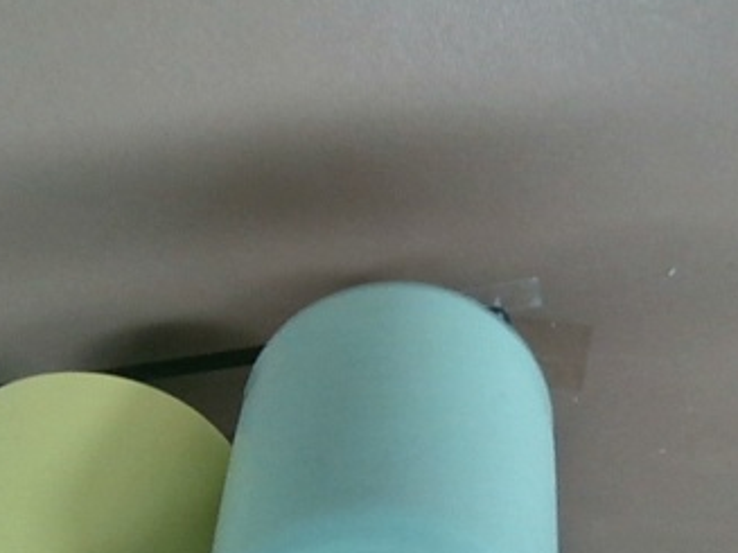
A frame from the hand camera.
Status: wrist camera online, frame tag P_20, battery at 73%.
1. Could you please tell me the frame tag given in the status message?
The frame tag is P_20.
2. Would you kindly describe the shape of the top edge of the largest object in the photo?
Rounded, like an arch
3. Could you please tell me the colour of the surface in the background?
Greyish brown
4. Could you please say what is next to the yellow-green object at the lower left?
A pale teal object with a rounded top is next to it, on its right.
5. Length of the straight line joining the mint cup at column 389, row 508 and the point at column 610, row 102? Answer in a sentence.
The actual distance between the mint cup at column 389, row 508 and the point at column 610, row 102 is close to 16.8 centimeters.
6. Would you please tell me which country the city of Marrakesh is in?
Morocco
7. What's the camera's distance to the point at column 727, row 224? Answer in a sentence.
In camera coordinates, the point at column 727, row 224 has a depth of 26.7 centimeters.
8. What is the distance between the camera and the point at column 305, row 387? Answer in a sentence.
The camera is separated from the point at column 305, row 387 by 16.9 centimeters.
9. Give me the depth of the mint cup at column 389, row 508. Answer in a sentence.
The z-distance from the camera to the mint cup at column 389, row 508 is 13.5 centimeters.
